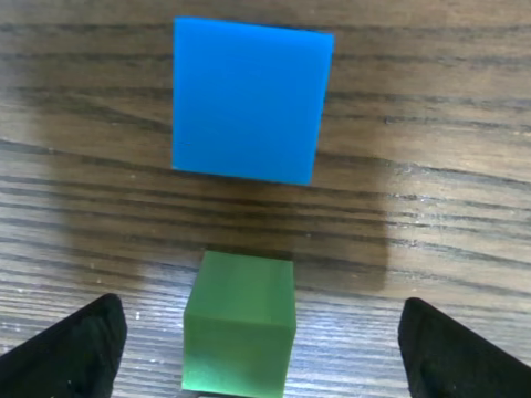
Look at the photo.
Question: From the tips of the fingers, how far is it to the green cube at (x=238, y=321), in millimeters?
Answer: Approx. 19 mm.

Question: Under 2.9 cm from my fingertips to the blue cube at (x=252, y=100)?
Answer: Nope.

